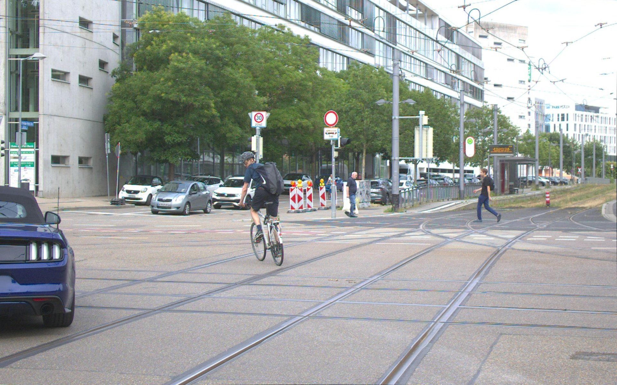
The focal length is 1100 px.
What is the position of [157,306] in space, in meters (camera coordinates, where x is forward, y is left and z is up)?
(12.86, 1.74, -1.37)

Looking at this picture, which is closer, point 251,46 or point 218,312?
point 218,312

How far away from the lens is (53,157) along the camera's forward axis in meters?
54.8

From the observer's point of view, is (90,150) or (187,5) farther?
(187,5)

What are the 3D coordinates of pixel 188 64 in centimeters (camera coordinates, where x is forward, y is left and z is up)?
(5612, 602, 630)

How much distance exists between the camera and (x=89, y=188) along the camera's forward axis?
2309 inches

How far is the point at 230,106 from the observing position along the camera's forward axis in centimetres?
6044

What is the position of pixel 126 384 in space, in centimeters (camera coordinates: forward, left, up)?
(803, 131, -142)

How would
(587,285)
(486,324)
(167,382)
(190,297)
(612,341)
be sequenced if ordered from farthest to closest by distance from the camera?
(587,285), (190,297), (486,324), (612,341), (167,382)

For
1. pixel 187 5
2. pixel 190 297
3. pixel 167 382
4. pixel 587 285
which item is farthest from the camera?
pixel 187 5

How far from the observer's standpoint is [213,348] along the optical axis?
31.8 ft

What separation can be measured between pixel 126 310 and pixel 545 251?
12374 millimetres

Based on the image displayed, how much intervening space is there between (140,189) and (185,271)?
133 feet

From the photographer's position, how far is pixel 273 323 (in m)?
11.3

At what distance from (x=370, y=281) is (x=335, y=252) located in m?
5.86

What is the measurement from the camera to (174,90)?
57.0 meters

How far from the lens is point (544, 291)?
14767 mm

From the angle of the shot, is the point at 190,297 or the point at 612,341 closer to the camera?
the point at 612,341

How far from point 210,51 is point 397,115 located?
34.8 ft

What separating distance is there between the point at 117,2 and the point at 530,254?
45771 mm

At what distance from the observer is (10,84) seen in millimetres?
54759

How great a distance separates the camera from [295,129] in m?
74.1

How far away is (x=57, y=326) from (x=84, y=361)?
671 mm
